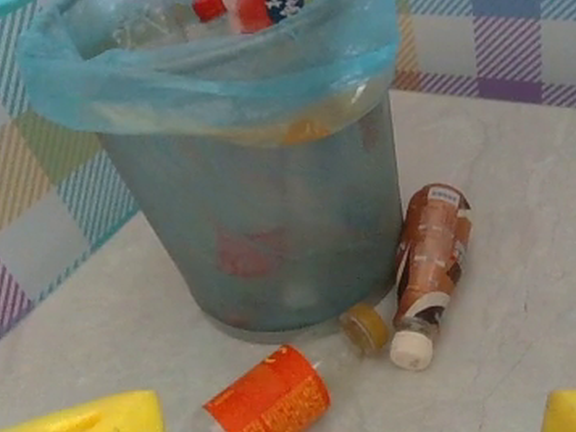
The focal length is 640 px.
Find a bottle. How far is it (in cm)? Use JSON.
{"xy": [257, 416], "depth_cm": 42.8}
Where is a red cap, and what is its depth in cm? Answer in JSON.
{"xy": [207, 5], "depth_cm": 55.3}
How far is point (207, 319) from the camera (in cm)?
58.3
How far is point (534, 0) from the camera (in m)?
0.761
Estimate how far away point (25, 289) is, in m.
0.665
